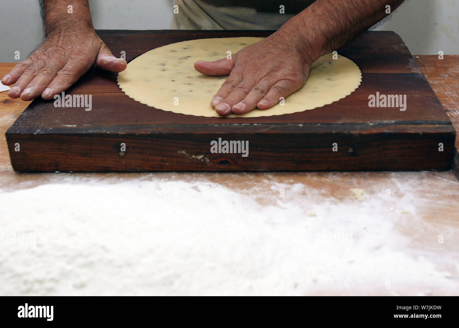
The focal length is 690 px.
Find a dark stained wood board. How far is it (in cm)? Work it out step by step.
Pixel: (263, 133)
Edge pixels: (9, 130), (446, 117)
Span in pixels = √((446 - 9)² + (130 - 117)²) = 437 px
Actual span ≈ 58.7 cm
Depth = focal length × actual span / span in pixels = 690 × 58.7 / 437 = 92.7 cm
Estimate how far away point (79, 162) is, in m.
0.930
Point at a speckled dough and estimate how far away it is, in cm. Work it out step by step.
Pixel: (196, 88)
Edge pixels: (119, 76), (359, 83)
Span in pixels = √((359 - 119)² + (83 - 76)²) = 240 px
Actual span ≈ 37.4 cm
Depth = focal length × actual span / span in pixels = 690 × 37.4 / 240 = 107.5 cm
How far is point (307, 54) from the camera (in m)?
1.065
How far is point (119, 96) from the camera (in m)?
1.013
